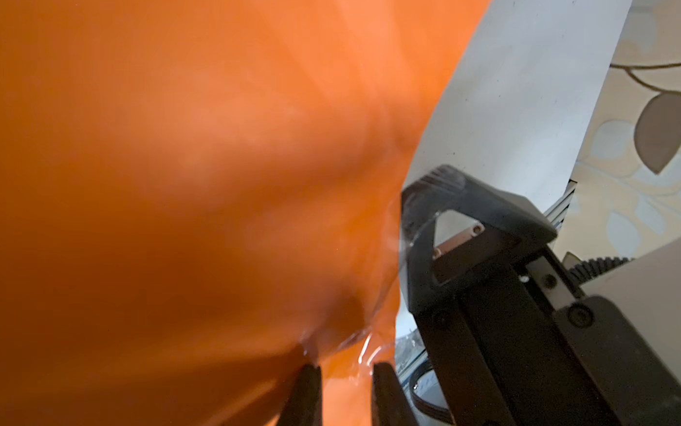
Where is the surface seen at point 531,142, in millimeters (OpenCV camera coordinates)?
(203, -70, 336)

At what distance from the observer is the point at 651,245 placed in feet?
1.667

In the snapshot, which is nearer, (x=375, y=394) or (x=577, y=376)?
(x=375, y=394)

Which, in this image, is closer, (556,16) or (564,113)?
(556,16)

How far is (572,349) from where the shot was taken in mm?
105

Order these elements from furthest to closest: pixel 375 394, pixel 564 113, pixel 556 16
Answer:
pixel 564 113, pixel 556 16, pixel 375 394

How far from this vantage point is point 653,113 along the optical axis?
1.469 feet

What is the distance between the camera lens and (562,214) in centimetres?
56.6

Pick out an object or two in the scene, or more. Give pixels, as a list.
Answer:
- paper [135,158]

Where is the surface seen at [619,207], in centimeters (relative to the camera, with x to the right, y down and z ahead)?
(45.9, -1.0, 52.2)

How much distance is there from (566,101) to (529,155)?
7.9 centimetres

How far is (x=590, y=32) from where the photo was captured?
32.4cm

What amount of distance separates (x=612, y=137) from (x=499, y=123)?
37.0 centimetres

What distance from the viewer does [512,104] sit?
272mm

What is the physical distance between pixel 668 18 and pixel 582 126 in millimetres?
160

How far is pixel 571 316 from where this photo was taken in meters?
0.109

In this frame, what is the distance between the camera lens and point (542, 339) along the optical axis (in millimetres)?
116

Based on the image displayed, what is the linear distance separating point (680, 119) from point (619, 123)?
0.065 metres
